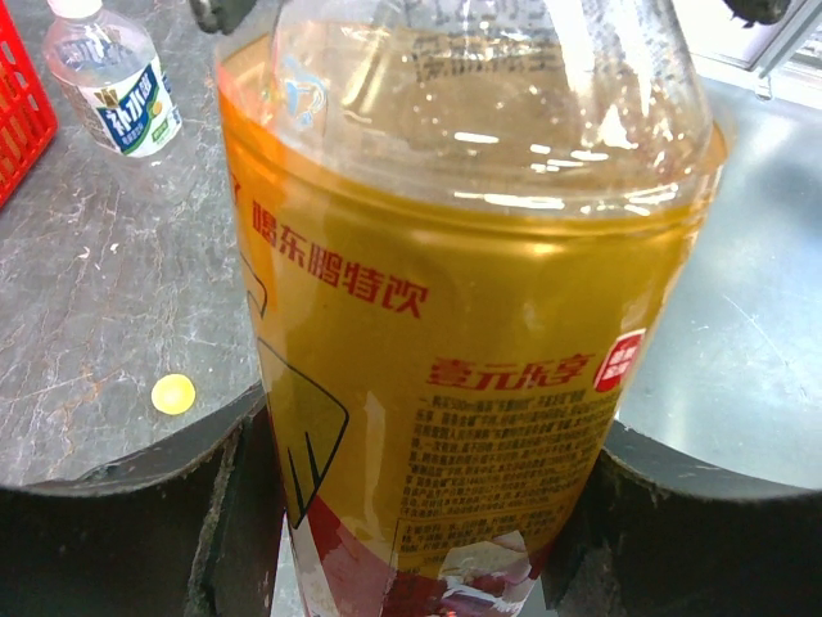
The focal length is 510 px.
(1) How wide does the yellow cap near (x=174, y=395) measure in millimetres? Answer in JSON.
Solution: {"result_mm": 35}
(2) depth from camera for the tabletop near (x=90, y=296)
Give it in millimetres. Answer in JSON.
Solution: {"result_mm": 433}
